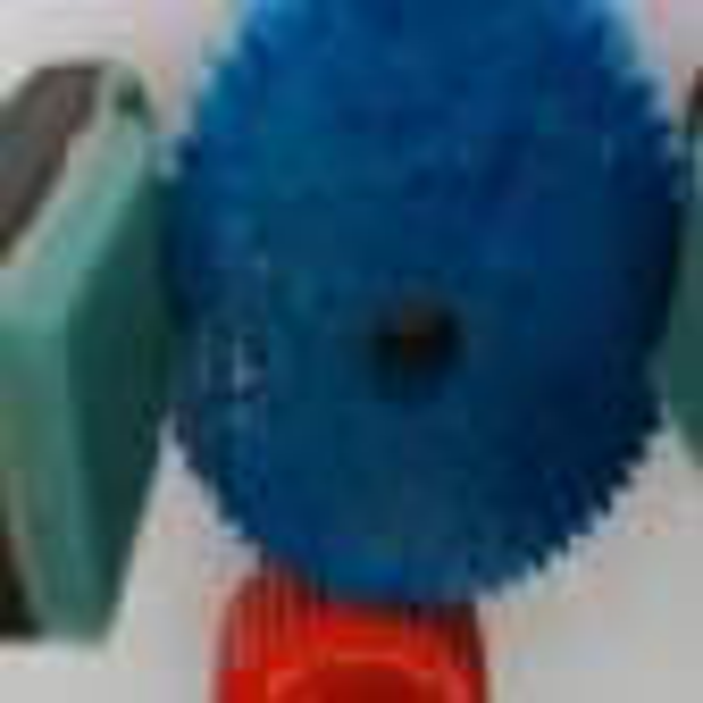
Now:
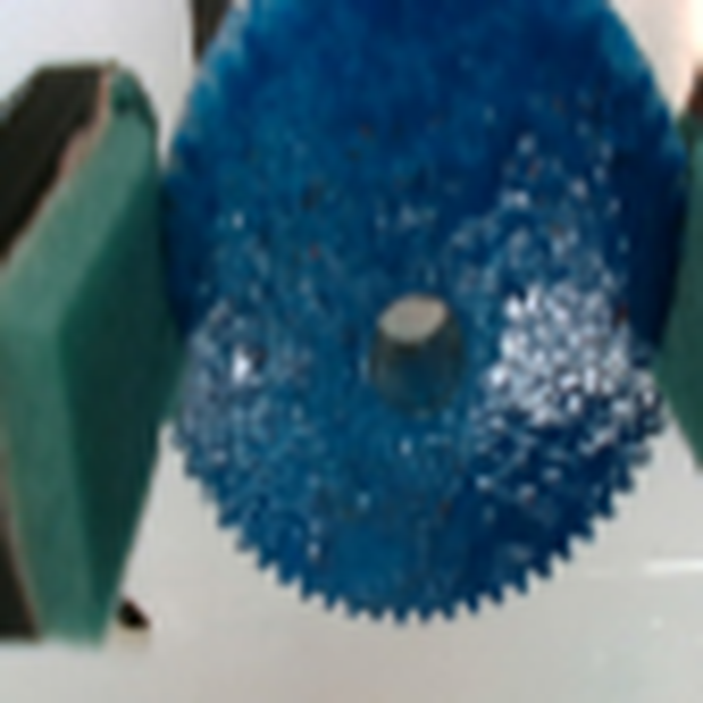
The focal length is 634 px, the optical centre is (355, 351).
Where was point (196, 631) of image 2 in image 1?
out of view
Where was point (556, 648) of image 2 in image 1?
out of view
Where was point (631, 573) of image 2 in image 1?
out of view
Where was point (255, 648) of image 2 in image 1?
out of view
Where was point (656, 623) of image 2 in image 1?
out of view
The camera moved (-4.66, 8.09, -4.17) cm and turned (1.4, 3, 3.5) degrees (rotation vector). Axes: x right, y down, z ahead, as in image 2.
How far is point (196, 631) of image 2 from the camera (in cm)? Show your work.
Match in image 1: out of view, so can't triangulate
Depth by eye: about 39.9 cm
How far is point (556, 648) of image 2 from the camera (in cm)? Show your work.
Match in image 1: out of view, so can't triangulate
Depth by eye: about 40.7 cm
